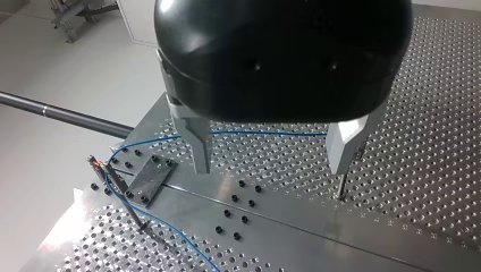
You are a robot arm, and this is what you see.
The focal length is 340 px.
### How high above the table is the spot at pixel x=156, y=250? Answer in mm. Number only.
0

